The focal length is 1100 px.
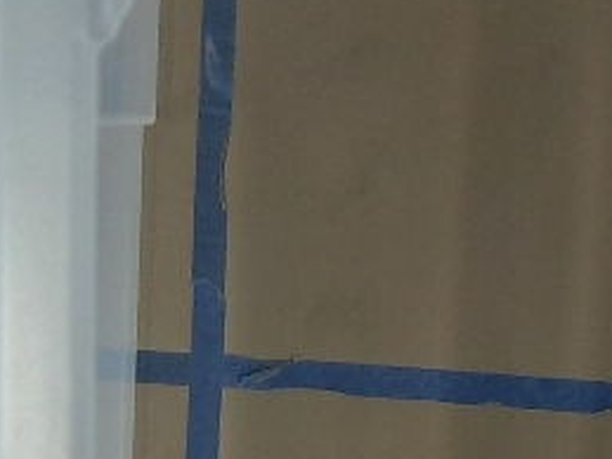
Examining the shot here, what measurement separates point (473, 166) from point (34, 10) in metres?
0.17

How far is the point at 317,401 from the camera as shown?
331 mm

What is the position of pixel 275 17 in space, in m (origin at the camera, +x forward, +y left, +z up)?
(0.325, 0.008, 0.061)

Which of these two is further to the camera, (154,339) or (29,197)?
(154,339)

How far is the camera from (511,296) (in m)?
0.32

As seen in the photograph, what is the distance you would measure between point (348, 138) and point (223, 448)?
0.331 ft

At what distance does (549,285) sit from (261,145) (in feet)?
0.31

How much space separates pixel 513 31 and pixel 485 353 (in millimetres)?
94

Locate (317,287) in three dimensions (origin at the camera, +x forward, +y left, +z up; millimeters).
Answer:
(329, -4, -17)

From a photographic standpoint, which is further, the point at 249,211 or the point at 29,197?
the point at 249,211

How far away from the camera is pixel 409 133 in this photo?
32.2 centimetres

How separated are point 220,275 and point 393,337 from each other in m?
0.05

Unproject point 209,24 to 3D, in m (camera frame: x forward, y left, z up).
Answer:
(0.328, 0.027, 0.059)

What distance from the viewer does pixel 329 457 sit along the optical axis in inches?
13.05

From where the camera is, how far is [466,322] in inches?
12.72

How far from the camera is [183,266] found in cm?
33.3

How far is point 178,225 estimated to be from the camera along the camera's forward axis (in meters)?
0.33

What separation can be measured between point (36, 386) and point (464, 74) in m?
0.18

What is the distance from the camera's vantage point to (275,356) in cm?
33.2

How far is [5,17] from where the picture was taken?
0.555ft
